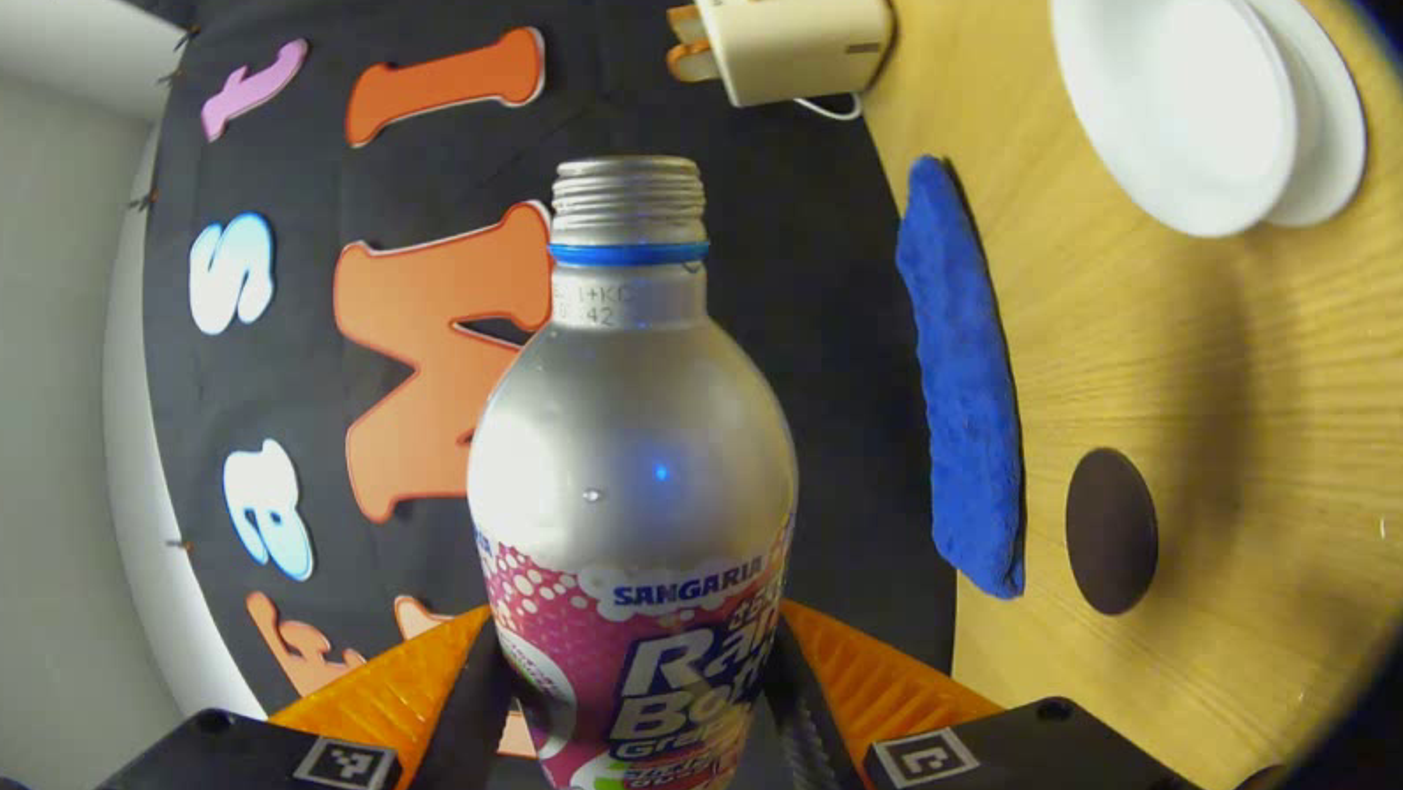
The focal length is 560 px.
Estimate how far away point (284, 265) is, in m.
0.728
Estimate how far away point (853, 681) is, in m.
0.087
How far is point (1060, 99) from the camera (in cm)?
17.5
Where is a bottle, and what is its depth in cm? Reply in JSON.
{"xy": [635, 452], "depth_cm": 8.2}
